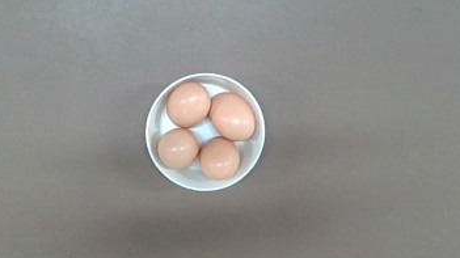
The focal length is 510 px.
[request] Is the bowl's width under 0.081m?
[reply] no
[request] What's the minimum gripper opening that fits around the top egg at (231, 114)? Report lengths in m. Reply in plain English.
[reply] The real width of the top egg at (231, 114) is roughly 0.039m.
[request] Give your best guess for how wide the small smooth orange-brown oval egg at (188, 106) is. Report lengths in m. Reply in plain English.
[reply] The small smooth orange-brown oval egg at (188, 106) measures 0.044m across.
